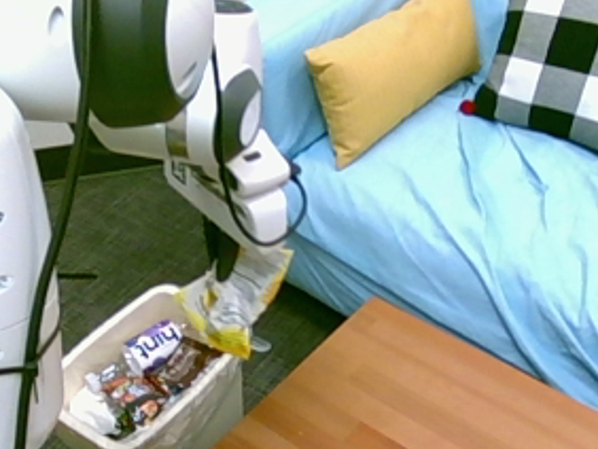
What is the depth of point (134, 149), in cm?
80.1
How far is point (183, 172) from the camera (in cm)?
99.1
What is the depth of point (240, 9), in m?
0.810
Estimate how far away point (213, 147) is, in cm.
77.9
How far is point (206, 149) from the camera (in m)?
0.782
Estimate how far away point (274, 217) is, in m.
0.908
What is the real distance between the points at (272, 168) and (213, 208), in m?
0.111
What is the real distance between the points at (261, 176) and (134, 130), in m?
0.155
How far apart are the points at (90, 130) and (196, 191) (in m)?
0.215
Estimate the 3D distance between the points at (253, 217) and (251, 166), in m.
0.054
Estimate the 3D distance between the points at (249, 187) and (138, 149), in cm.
12.8
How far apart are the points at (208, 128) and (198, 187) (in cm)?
21.2
